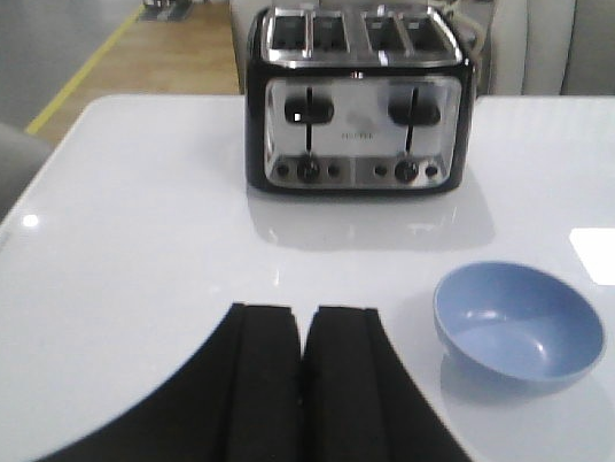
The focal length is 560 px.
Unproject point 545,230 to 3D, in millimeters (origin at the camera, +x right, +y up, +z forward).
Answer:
(271, 1, 644)

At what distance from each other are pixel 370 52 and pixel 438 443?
1.941 feet

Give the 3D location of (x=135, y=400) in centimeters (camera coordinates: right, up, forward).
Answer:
(-13.9, -13.7, 46.2)

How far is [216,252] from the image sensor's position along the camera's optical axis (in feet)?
1.993

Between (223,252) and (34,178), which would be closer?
(223,252)

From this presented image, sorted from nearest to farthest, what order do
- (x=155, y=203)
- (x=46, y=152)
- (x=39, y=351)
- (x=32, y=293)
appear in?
(x=39, y=351) < (x=32, y=293) < (x=155, y=203) < (x=46, y=152)

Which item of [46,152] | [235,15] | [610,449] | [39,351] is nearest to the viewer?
[610,449]

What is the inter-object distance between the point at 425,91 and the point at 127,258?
364 mm

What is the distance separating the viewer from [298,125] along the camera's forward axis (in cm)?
62.6

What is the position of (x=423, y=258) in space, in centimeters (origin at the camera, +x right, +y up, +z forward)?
(12.5, -2.9, 60.4)

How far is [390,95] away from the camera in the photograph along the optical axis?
60.5 centimetres

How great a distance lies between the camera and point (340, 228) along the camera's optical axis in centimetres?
64.4

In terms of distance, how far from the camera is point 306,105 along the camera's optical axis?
0.609 m

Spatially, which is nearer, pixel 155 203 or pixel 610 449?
pixel 610 449

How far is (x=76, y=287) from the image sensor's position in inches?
22.20

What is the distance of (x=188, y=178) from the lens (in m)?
0.723

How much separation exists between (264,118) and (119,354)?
11.28 inches

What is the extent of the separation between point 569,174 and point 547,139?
3.68 inches

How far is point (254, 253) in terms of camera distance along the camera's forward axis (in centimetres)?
60.6

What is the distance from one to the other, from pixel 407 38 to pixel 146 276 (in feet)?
1.320

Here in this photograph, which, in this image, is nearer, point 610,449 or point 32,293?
point 610,449

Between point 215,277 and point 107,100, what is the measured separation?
1.542 ft

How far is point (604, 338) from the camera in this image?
0.446 metres
